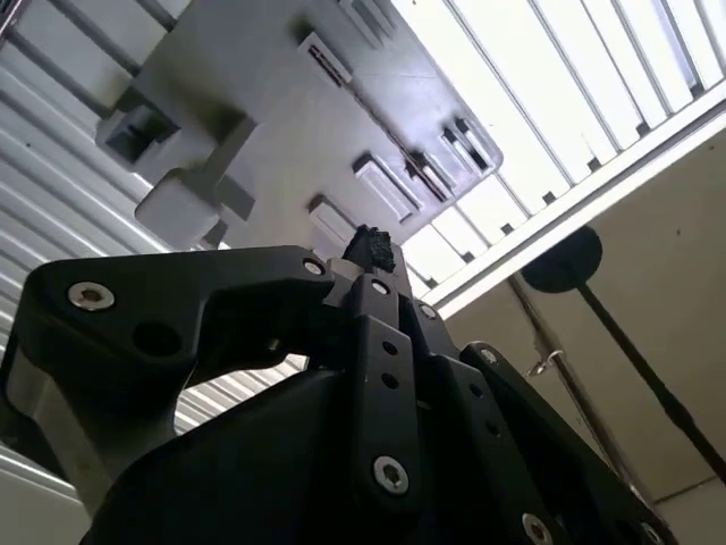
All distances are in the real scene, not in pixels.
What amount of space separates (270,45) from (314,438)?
0.909ft

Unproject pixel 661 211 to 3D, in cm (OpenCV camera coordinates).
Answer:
(83.4, -16.6, 123.5)

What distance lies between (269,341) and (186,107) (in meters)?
0.256

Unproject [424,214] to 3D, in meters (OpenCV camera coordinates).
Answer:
(0.049, -0.045, 0.350)

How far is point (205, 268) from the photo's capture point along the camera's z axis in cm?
8.9

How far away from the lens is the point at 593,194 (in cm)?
35.8

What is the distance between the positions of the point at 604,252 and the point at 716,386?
34.01 inches

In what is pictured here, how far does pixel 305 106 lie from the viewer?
0.998ft

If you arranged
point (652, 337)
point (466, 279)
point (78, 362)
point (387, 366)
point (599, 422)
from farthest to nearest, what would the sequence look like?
point (652, 337) → point (599, 422) → point (466, 279) → point (387, 366) → point (78, 362)

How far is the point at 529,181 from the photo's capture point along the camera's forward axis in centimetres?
34.8

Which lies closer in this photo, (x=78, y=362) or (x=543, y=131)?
(x=78, y=362)

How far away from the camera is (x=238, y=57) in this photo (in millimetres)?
287

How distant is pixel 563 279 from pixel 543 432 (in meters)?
1.324

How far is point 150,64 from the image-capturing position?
0.949 ft

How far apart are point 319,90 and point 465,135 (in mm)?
103

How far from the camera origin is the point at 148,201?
0.193 meters

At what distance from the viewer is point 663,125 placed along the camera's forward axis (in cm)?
32.8

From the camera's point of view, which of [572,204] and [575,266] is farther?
[575,266]

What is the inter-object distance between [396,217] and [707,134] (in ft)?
0.785

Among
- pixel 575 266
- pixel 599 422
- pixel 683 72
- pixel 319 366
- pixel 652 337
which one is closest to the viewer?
pixel 319 366

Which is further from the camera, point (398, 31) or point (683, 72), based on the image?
point (683, 72)

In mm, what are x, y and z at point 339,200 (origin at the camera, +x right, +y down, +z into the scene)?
(-17, -54, 342)

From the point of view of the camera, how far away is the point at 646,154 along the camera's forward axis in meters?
0.344
